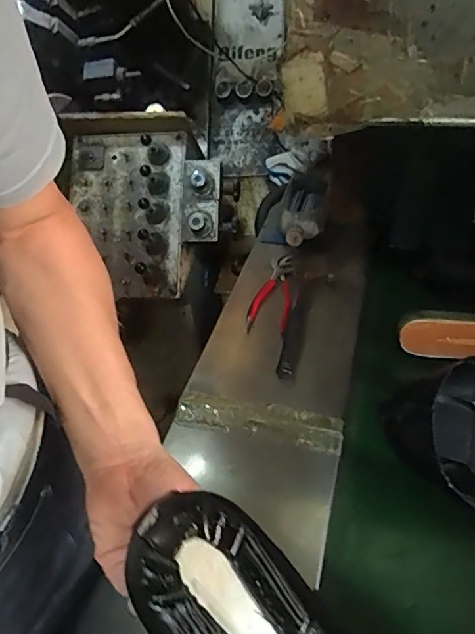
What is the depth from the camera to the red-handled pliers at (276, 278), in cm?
80.2
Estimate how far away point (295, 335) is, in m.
0.73
